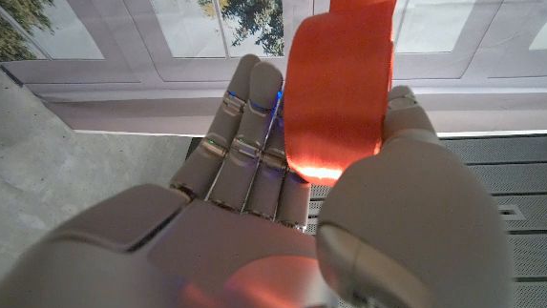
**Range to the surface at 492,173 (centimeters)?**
119.6

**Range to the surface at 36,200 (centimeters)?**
64.9

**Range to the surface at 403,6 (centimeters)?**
37.0

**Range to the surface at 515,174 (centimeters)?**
117.4

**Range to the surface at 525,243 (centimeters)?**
96.9

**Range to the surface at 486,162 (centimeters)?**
123.8

